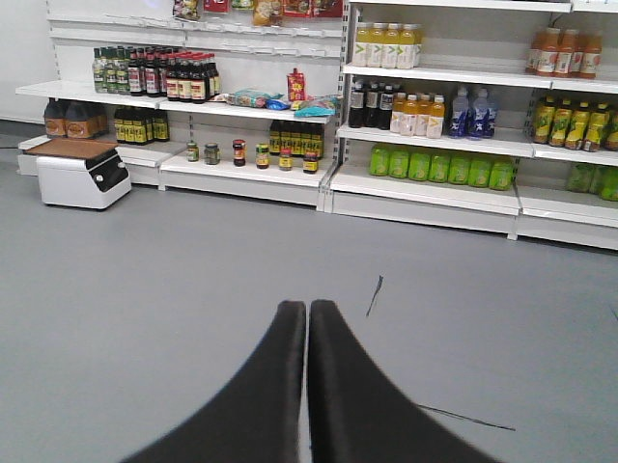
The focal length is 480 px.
Comparing the spot at (513, 148) with the spot at (152, 117), the nearer to the camera is the spot at (513, 148).
Relative to the camera, the spot at (492, 159) sits at a depth of 2.3 metres.
The spot at (473, 402) lies at roughly 1.3 metres from the camera.
Looking at the spot at (545, 339) and the spot at (602, 160), what sits nearer the lens is the spot at (545, 339).
From the spot at (545, 339) to the spot at (492, 159) it is 1.0 metres.
The depth of the spot at (585, 152) is 2.1 metres.
